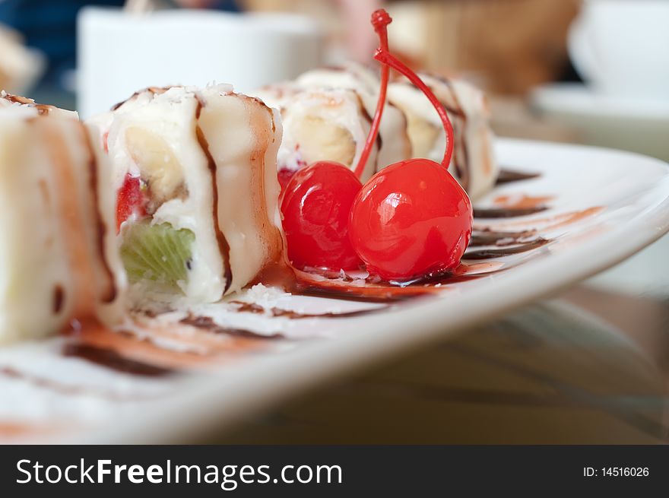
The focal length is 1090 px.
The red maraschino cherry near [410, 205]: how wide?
2.0 cm
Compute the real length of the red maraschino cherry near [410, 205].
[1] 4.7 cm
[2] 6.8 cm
[1] 4.7 cm
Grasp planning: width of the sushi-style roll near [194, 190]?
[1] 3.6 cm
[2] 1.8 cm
[1] 3.6 cm
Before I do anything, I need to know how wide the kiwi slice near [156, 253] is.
1.2 cm
